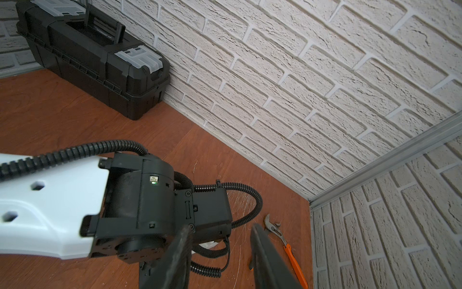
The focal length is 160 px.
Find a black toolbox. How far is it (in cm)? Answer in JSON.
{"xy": [95, 57], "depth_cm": 46.6}
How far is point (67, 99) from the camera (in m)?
0.524
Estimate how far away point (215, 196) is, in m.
0.206
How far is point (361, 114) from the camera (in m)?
0.498
